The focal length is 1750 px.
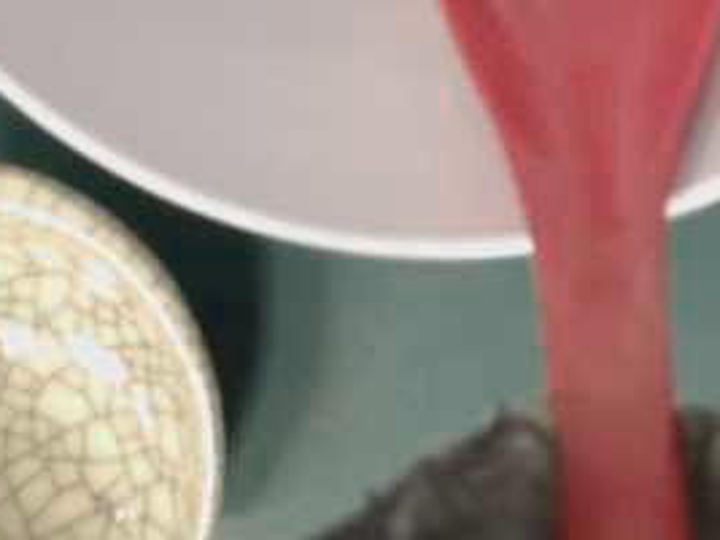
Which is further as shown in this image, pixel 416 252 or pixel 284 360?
pixel 284 360

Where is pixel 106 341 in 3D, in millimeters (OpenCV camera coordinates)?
(-42, 12, 298)

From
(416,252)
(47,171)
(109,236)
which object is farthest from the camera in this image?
(47,171)

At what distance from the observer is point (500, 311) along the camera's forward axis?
28.7 centimetres

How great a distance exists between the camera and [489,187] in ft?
0.714

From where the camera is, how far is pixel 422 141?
223mm

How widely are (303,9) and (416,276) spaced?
0.065 m

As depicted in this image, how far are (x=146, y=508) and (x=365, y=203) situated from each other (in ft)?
0.347

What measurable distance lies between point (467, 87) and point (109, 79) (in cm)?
4.5

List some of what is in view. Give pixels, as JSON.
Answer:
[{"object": "spoon", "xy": [591, 103]}]

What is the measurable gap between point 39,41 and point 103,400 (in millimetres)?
97

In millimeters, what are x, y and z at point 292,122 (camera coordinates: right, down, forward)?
(-8, -19, 225)

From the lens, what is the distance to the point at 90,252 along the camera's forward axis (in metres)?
0.280

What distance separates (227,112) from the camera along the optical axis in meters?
0.225

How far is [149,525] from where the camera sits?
303mm

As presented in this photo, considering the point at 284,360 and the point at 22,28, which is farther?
the point at 284,360

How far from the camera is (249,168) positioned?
221 mm

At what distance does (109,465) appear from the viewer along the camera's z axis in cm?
30.7
